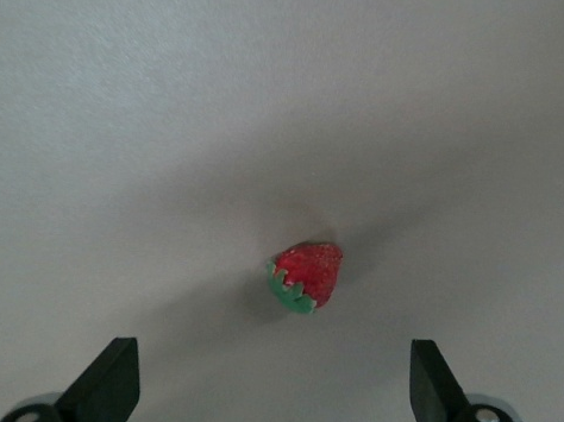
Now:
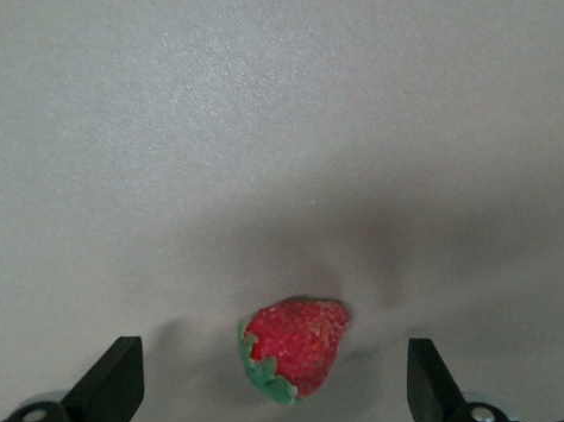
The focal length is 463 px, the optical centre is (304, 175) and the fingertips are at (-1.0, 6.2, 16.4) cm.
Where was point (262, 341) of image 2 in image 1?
[291, 273]
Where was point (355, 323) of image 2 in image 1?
[347, 258]
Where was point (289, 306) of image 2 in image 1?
[303, 248]
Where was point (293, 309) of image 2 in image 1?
[307, 250]
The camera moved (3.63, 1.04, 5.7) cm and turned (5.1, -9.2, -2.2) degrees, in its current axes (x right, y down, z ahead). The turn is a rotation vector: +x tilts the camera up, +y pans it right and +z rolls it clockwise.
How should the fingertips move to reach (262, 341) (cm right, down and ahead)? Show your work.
In image 1: (291, 273)
Lens distortion: small
With the camera's turn undone = (291, 273) rotated by (-5.1, 9.2, 2.2) degrees = (362, 319)
Parallax in x = 362 - 262 = 100 px
Pixels from centre = 362 - 304 = 58 px
Depth = (focal length * move right - pixels from centre * move ahead) / parallax = (463 * 3.63 - 58 * 5.7) / 100 = (1680.69 - 330.6) / 100 = 1350.09 / 100 = 13.5 cm
Right of the camera = (x - centre x) * depth / focal length = (262 - 304) * 13.5 / 463 = -1.2 cm
Down from the camera = (y - centre y) * depth / focal length = (341 - 175) * 13.5 / 463 = 4.8 cm
Offset = (right, down, depth) - fingertips = (-1.2, 4.8, 13.5) - (-1.0, 6.2, 16.4) = (-0.2, -1.4, -2.9) cm
Would the fingertips close on that exact spot? maybe
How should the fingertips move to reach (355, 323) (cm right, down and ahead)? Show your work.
In image 1: (347, 258)
Lens distortion: small
With the camera's turn undone = (347, 258) rotated by (-5.1, 9.2, 2.2) degrees = (421, 308)
Parallax in x = 421 - 355 = 66 px
Pixels from centre = 421 - 304 = 117 px
Depth = (focal length * move right - pixels from centre * move ahead) / parallax = (463 * 3.63 - 117 * 5.7) / 66 = (1680.69 - 666.9) / 66 = 1013.79 / 66 = 15.4 cm
Right of the camera = (x - centre x) * depth / focal length = (355 - 304) * 15.4 / 463 = 1.7 cm
Down from the camera = (y - centre y) * depth / focal length = (323 - 175) * 15.4 / 463 = 4.9 cm
Offset = (right, down, depth) - fingertips = (1.7, 4.9, 15.4) - (-1.0, 6.2, 16.4) = (2.7, -1.3, -1.0) cm
Would the fingertips close on that exact spot? maybe
